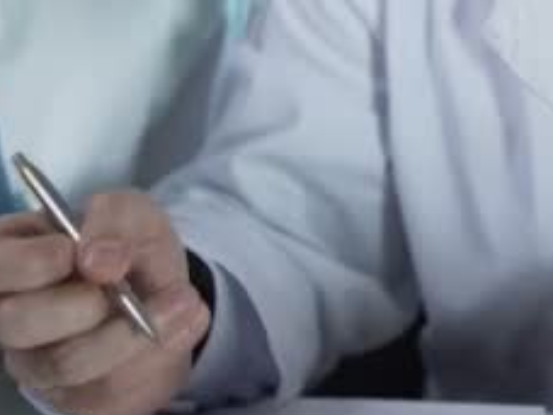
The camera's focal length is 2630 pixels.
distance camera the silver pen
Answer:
42.2in
